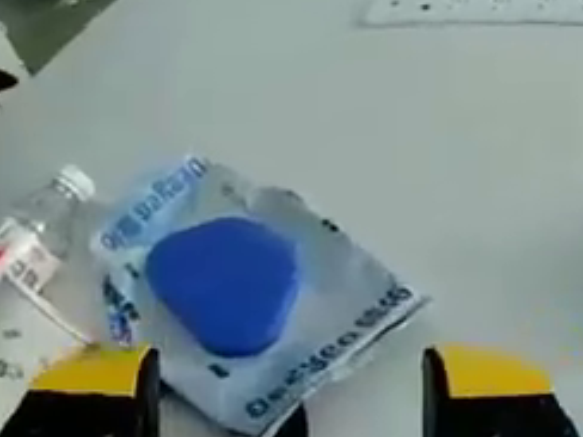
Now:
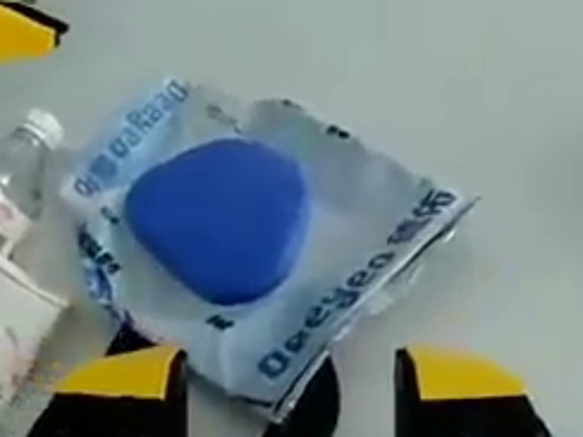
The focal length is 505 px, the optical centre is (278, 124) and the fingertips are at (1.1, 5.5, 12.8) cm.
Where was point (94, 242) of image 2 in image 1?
[118, 292]
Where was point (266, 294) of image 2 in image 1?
[258, 353]
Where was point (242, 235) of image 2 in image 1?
[242, 302]
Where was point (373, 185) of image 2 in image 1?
[351, 274]
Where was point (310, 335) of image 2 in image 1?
[287, 390]
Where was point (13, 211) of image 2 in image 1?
[44, 253]
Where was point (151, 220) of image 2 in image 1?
[167, 279]
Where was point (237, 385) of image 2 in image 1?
[227, 420]
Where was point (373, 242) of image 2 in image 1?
[345, 322]
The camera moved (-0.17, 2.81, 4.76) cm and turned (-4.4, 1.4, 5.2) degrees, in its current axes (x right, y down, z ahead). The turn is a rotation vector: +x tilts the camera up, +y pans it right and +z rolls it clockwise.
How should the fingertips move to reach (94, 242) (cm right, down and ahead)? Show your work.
Match in image 1: (118, 292)
Lens distortion: significant, but it mostly cancels in the depth
With the camera's turn undone = (118, 292) rotated by (4.4, -1.4, -5.2) degrees = (122, 265)
Parallax in x = 122 − 94 = 28 px
Pixels from centre = 122 − 278 = -156 px
Depth = (focal length × move right − pixels from centre × move ahead) / parallax = (505 × (-0.17) − (-156) × 4.76) / 28 = (-85.85 − (-742.56)) / 28 = 656.71 / 28 = 23.5 cm
Right of the camera ≈ -9.2 cm
Down from the camera ≈ 5.9 cm
From the fingertips = (right, down, depth) − fingertips = (-9.2, 5.9, 23.5) − (1.1, 5.5, 12.8) = (-10.3, 0.4, 10.7) cm
Between the fingers? no
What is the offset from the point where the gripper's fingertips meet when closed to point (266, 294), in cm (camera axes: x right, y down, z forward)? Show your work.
Match in image 1: (258, 353)
Lens distortion: too large to triangulate
Depth by eye ≈ 17.7 cm
Right of the camera ≈ -0.5 cm
Down from the camera ≈ 6.2 cm
From the fingertips = (right, down, depth) − fingertips = (-0.5, 6.2, 17.7) − (1.1, 5.5, 12.8) = (-1.6, 0.7, 4.9) cm
Between the fingers? no
